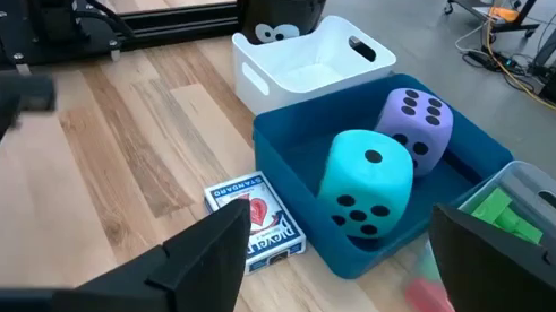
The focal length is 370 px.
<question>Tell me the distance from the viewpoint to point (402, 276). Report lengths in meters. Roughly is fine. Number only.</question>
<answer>0.36</answer>
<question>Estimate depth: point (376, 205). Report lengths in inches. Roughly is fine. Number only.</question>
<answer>13</answer>
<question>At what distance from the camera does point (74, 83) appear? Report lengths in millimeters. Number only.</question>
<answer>487</answer>
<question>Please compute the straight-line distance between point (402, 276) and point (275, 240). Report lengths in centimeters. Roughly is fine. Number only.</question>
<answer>13</answer>
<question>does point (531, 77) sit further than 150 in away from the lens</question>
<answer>No.</answer>
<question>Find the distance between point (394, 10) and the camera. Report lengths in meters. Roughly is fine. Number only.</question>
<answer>3.10</answer>
